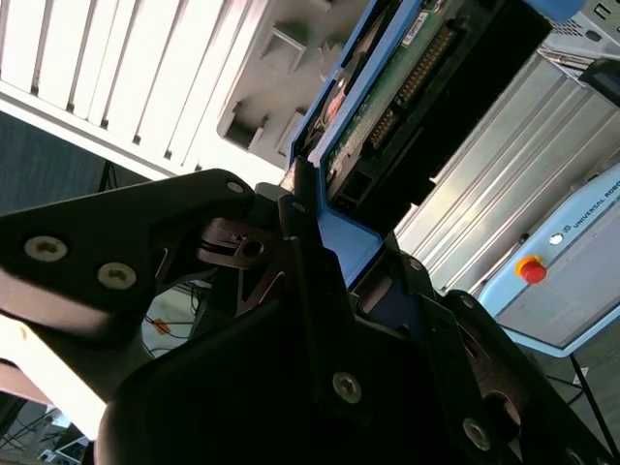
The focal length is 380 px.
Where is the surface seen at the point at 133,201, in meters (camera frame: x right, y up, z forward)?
(-0.040, 0.007, 0.087)

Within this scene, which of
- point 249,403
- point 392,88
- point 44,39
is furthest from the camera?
point 44,39

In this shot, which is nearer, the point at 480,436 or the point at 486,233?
the point at 480,436

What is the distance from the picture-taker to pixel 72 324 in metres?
0.065

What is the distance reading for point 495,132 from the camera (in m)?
0.456

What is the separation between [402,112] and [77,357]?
0.352 feet

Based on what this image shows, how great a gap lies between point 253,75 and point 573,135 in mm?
385

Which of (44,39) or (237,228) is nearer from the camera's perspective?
(237,228)

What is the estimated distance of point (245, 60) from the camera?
41.9 cm

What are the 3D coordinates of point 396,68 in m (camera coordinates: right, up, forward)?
(0.030, 0.055, 0.129)

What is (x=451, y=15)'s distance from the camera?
0.109m

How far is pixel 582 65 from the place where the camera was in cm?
34.4

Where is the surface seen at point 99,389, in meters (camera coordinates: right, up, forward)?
(-0.035, -0.027, 0.063)

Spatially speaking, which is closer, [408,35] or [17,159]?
[408,35]

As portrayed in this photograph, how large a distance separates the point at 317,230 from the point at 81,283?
0.062 metres

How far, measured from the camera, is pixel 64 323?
2.58 inches

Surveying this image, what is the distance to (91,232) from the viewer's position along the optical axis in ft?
0.247

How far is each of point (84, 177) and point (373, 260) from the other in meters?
1.511

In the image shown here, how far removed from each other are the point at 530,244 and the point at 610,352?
1.861 metres

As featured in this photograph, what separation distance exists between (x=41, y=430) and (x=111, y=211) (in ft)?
8.141

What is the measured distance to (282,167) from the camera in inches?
18.56

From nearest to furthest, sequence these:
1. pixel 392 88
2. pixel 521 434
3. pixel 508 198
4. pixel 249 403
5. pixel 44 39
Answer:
pixel 249 403 < pixel 521 434 < pixel 392 88 < pixel 44 39 < pixel 508 198

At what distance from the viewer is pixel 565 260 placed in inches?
20.03
